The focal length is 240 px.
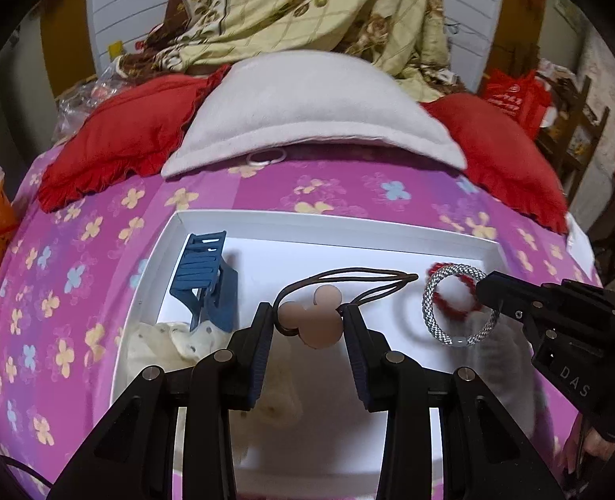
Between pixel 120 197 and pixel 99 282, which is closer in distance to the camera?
pixel 99 282

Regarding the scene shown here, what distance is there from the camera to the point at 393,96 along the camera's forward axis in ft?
0.90

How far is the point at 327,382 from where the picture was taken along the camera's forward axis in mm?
158

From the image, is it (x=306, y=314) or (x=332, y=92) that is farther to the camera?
(x=332, y=92)

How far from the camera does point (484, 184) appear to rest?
0.31 metres

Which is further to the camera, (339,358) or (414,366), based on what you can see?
(339,358)

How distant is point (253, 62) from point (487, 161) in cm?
42.7

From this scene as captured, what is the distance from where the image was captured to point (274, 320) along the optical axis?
0.12 meters

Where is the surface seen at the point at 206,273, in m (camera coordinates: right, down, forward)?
(-0.063, 0.015, 0.142)

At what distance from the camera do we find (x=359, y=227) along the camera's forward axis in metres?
0.21

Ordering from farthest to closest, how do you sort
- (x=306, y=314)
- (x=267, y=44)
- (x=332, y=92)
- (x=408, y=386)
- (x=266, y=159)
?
(x=267, y=44) > (x=266, y=159) > (x=332, y=92) > (x=306, y=314) > (x=408, y=386)

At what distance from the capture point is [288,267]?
8.43 inches

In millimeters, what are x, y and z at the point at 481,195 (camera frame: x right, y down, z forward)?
(268, -85, 300)

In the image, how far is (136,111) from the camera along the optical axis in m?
0.26

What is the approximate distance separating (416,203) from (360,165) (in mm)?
92

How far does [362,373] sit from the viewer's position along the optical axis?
2.99 inches

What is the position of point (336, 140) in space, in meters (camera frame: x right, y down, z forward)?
(0.036, -0.137, 0.284)

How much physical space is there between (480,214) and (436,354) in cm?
21.3

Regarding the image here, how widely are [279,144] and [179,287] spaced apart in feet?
0.68

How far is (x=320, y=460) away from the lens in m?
0.12

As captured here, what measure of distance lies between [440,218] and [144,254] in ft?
1.10

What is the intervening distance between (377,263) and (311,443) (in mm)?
164

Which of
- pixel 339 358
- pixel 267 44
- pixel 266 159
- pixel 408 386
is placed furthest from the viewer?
pixel 267 44
